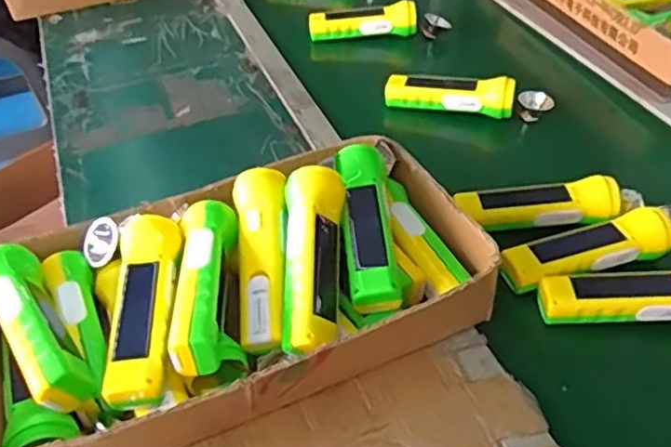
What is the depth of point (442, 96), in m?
0.806
